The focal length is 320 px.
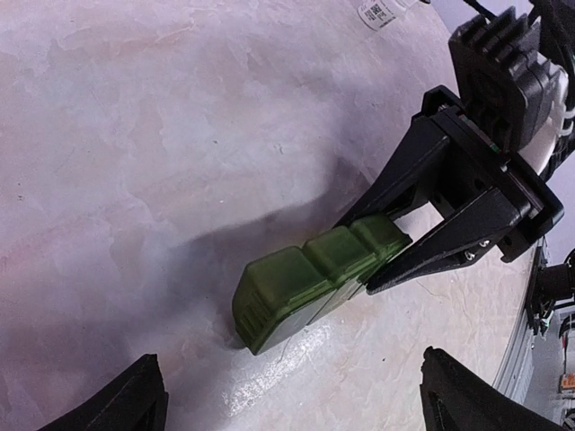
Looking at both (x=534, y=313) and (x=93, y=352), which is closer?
(x=93, y=352)

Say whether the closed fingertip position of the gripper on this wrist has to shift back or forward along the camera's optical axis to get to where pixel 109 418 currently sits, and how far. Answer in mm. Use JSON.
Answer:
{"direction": "back", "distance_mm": 35}

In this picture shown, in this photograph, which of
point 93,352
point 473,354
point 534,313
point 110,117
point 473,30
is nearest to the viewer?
point 473,30

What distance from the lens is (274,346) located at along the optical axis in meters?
0.13

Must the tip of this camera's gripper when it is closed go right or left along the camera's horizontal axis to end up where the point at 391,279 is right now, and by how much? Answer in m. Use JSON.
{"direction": "right", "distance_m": 0.046}

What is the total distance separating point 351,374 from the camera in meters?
0.16

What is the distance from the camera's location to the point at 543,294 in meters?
0.39

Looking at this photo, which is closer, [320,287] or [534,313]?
[320,287]

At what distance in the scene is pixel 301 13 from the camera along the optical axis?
21.4cm

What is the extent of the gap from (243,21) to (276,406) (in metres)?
0.22

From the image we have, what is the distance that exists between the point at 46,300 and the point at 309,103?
174mm

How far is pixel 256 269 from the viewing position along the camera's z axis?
0.11m

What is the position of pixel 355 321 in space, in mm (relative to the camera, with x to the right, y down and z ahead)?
(37, 59, 167)

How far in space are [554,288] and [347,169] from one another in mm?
464

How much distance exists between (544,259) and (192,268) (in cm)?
65.3

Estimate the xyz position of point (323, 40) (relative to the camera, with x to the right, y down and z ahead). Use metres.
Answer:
(0.027, -0.136, 0.220)

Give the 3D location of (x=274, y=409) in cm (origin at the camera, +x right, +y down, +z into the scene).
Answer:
(-0.6, 8.8, 12.7)

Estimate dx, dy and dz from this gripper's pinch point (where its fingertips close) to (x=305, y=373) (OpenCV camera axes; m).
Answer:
(0.007, 0.025, 0.047)

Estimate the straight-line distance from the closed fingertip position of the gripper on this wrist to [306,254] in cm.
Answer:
4.6

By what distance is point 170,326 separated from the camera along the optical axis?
11.3 centimetres

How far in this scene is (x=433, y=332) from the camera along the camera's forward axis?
21.0cm

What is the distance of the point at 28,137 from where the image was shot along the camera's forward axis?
0.09 meters

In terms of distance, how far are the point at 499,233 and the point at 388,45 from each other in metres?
0.25

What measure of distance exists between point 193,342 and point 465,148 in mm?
150

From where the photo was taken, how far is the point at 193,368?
0.371 ft

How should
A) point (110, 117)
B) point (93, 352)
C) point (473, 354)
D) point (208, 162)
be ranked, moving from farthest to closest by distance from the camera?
point (473, 354) → point (208, 162) → point (110, 117) → point (93, 352)

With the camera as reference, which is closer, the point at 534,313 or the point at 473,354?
the point at 473,354
